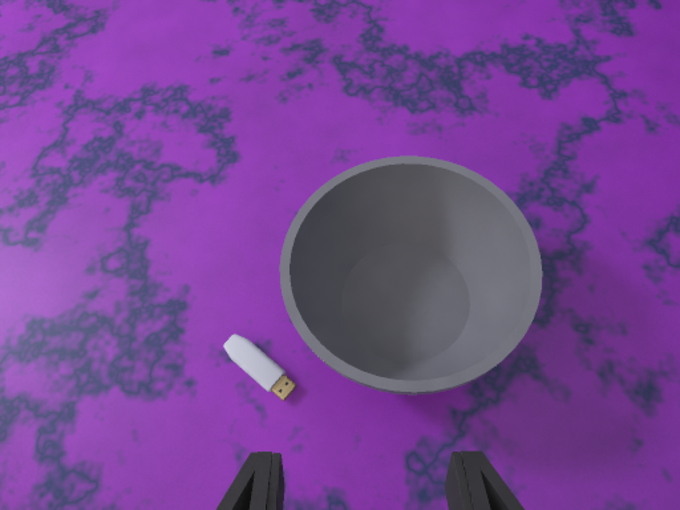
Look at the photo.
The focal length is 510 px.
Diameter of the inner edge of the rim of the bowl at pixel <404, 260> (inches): 3.3
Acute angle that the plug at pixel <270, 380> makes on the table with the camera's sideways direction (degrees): 40
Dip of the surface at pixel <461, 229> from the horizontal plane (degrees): 60
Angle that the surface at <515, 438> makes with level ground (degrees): 0
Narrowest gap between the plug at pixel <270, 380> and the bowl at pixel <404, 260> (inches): 0.9
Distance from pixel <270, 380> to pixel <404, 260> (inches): 3.0
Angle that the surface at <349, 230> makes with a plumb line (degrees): 30
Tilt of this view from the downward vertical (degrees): 27
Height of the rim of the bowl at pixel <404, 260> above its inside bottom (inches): 1.5
